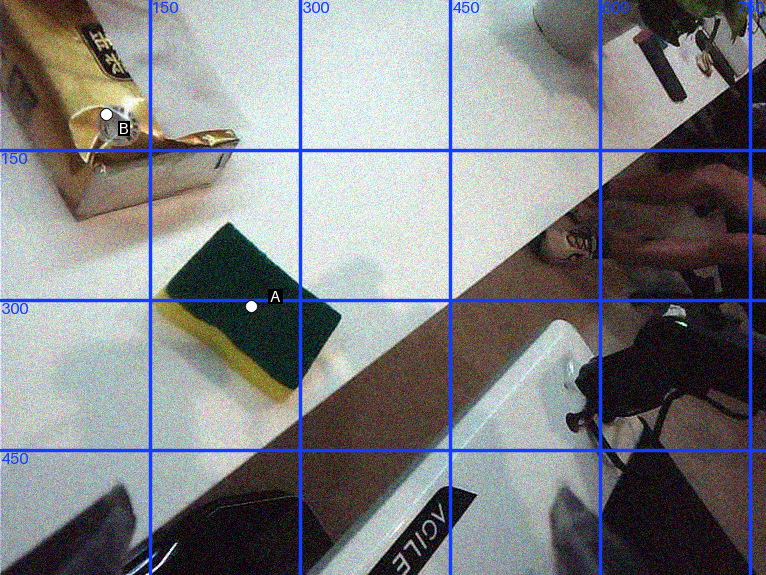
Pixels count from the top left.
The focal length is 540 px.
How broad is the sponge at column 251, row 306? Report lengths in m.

0.068 meters

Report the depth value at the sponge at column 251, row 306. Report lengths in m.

0.350 meters

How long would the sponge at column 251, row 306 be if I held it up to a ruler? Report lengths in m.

0.100 meters

